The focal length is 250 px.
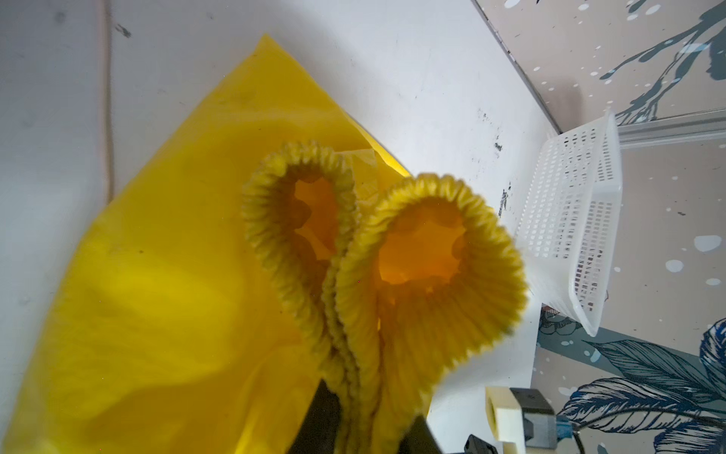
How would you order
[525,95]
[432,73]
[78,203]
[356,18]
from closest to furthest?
[78,203]
[356,18]
[432,73]
[525,95]

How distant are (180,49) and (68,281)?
0.136 meters

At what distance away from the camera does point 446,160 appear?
1.113 ft

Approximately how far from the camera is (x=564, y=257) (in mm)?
385

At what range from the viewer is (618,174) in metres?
0.562

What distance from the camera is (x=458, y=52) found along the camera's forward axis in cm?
34.2

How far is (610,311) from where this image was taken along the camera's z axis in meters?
0.572

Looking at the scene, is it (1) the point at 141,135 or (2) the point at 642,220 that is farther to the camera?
(2) the point at 642,220

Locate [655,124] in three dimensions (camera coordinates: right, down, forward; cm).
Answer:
(64.7, -19.8, 56.0)

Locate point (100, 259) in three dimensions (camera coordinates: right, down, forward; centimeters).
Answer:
(-13.9, 1.9, 13.6)

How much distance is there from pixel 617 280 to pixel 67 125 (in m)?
0.868

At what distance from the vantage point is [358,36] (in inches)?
9.46

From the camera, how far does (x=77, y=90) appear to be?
0.435 feet

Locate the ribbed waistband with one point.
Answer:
(354,299)

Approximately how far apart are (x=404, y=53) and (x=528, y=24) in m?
0.300

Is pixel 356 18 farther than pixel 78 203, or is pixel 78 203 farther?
pixel 356 18

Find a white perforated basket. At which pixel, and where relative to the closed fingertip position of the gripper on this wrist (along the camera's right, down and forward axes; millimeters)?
(569,235), offset (324, -30, 301)

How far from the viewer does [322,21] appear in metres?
0.216

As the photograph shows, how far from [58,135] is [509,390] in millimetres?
354
